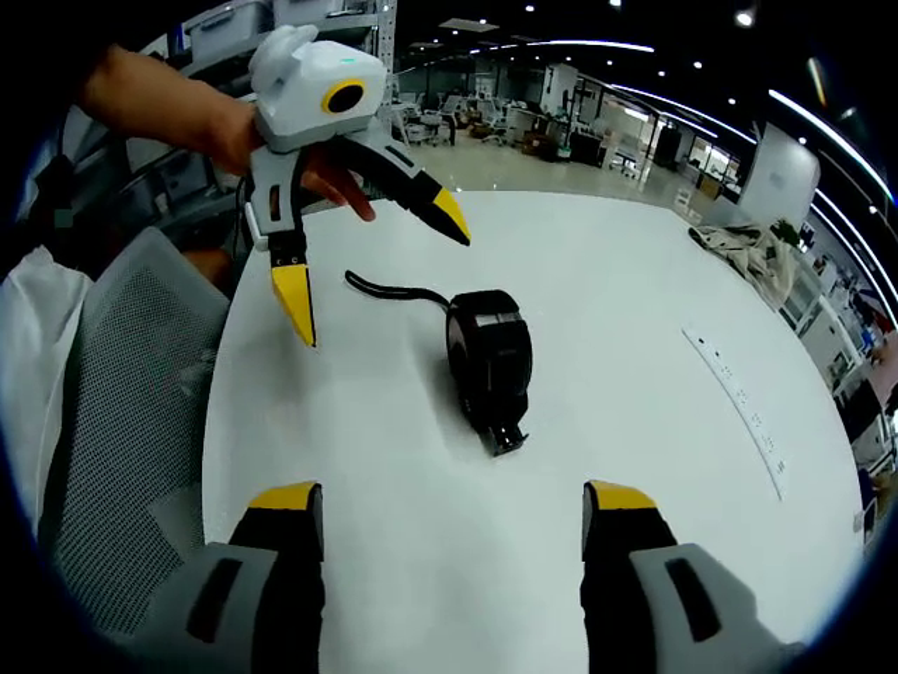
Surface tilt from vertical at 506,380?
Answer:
Around 24 deg
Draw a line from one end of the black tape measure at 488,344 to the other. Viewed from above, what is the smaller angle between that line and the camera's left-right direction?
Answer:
Around 53 deg
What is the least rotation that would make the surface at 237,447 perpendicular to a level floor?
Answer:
Around 90 deg
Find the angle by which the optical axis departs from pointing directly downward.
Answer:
Around 42 deg
